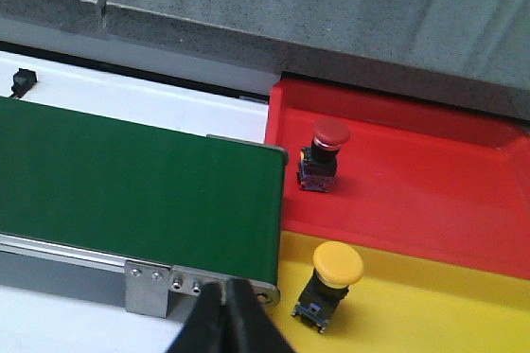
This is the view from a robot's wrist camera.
**Toward the red cap @ [331, 132]: must the yellow tray @ [423, 345] shift left or right in the frame?
a) right b) left**
b)

**For the red cap @ [331, 132] to reach the red tray @ [432, 186], which vertical direction in the image does it need to move?
a) up b) down**
b)

**For the yellow tray @ [423, 345] to reach the yellow cap @ [337, 262], which vertical direction in the image does it need to move?
a) up b) down**
a)

**Moving the yellow tray @ [423, 345] toward the yellow cap @ [337, 262]: is that a move to the left or to the right in this view?
a) right b) left**
b)

**Which side is the red cap @ [331, 132] on compared to the red tray @ [432, 186] in the image, right or left?
a) right b) left**
b)

**Thinking about the yellow cap @ [337, 262], would the red tray @ [432, 186] need to go farther away from the camera or closer to the camera to end up in the same spot?
a) farther b) closer**
b)

